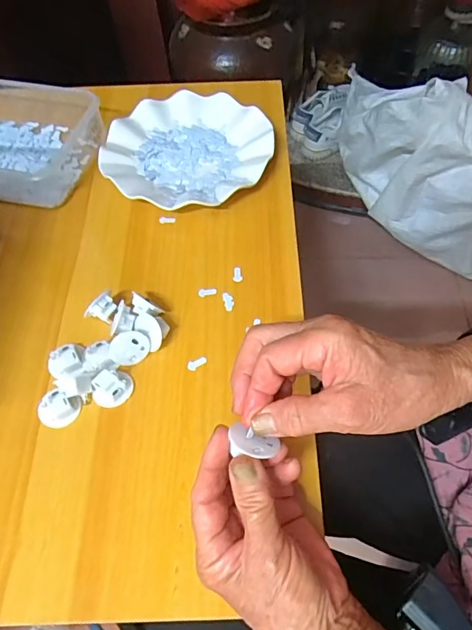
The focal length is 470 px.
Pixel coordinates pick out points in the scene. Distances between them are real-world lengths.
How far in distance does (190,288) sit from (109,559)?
0.765 feet

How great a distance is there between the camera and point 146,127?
0.563 metres

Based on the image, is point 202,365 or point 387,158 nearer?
point 202,365

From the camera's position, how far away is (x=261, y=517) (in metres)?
0.266

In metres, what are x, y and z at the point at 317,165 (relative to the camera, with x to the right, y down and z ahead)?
(0.211, -0.378, 1.189)

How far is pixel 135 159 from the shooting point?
0.533 metres

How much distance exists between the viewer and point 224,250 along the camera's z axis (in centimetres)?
46.9

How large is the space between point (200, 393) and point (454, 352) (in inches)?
7.95

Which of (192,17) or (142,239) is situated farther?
(192,17)

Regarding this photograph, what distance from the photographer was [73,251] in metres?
0.476

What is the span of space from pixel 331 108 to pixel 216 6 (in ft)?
1.243

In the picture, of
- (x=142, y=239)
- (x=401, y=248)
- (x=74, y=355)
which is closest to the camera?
(x=74, y=355)

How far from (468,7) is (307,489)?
1.203 m

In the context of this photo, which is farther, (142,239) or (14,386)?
(142,239)

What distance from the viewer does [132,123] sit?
21.98 inches

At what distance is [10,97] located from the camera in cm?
61.6

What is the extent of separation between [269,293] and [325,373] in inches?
7.14

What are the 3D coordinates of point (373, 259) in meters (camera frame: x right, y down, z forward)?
(0.327, -0.131, 1.093)

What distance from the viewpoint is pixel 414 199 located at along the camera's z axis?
993 mm

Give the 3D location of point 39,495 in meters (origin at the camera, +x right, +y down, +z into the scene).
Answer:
(-0.148, 0.137, 0.356)

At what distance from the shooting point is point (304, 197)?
1187 millimetres

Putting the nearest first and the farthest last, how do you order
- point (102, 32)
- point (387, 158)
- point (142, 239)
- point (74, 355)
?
point (74, 355) < point (142, 239) < point (387, 158) < point (102, 32)

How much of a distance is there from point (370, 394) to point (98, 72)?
132.6 centimetres
